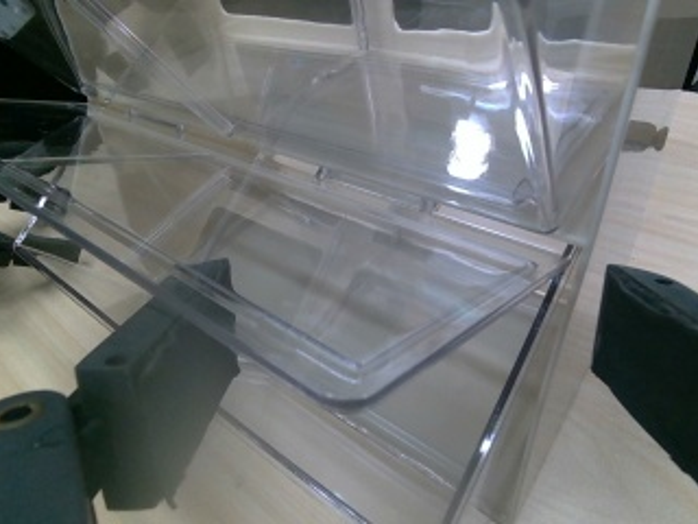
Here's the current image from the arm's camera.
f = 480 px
Looking at the spot at (653, 234) and the spot at (83, 284), the one further back is the spot at (83, 284).
The spot at (614, 442) sits 203 mm from the camera.
Measured from the camera, the spot at (413, 433) is 225 mm away.
From the look of it, the spot at (642, 247) is 279 mm from the camera.
Looking through the camera, the spot at (225, 503) is about 219 mm away.
Along the camera's viewing axis, the spot at (616, 287) is 87 mm out.
